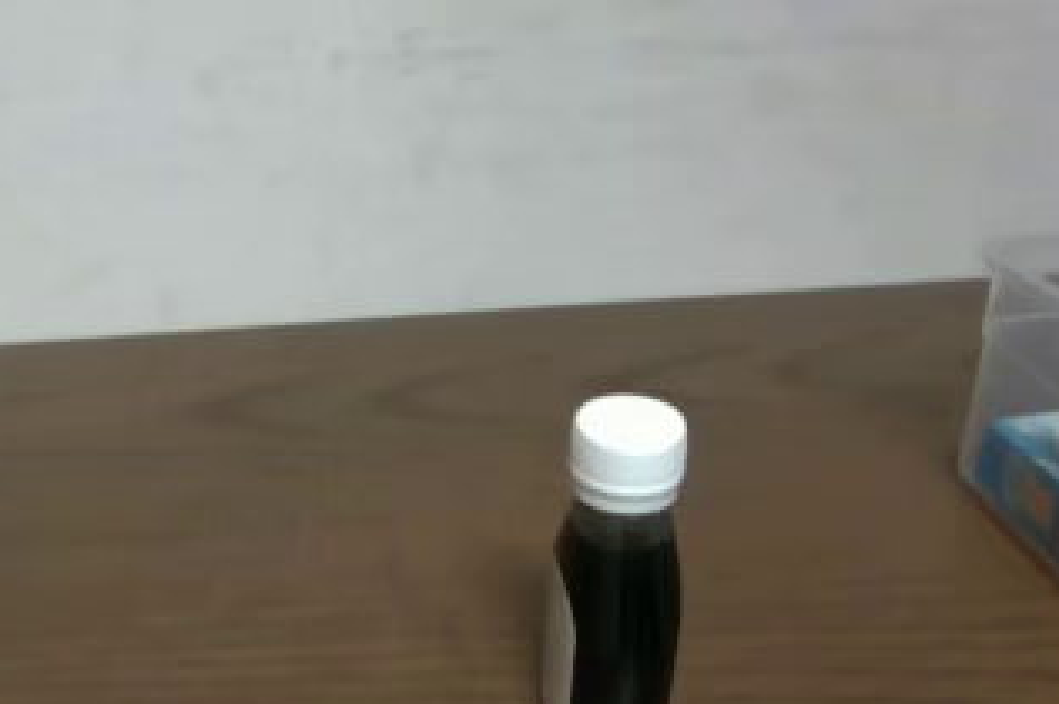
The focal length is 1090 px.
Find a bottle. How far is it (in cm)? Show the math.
Pixel: (618, 574)
Opposite edges: (550, 583), (677, 595)
Apparent span = sqrt((677 - 550)**2 + (595 - 583)**2) = 128 px
Actual span ~ 3.4 cm
Distance = focal length * actual span / apparent span = 1090 * 3.4 / 128 = 29.0 cm
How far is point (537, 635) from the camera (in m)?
0.38
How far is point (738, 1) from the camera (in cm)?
55.2
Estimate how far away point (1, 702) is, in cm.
36.0
